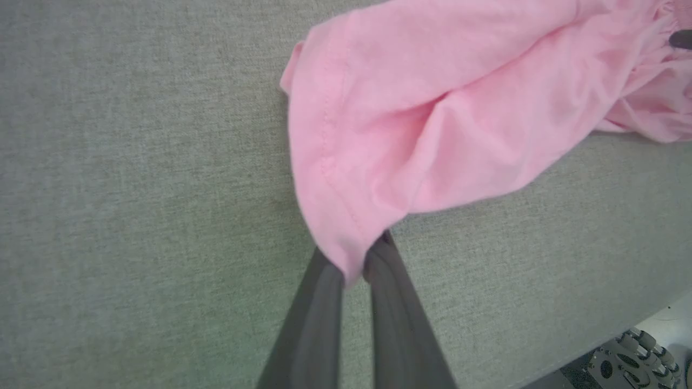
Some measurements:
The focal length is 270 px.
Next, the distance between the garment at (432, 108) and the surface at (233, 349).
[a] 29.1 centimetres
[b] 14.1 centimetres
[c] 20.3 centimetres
b
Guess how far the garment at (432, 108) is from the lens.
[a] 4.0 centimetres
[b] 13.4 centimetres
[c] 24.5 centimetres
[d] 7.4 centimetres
b
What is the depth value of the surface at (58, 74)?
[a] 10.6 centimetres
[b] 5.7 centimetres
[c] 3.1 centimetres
a
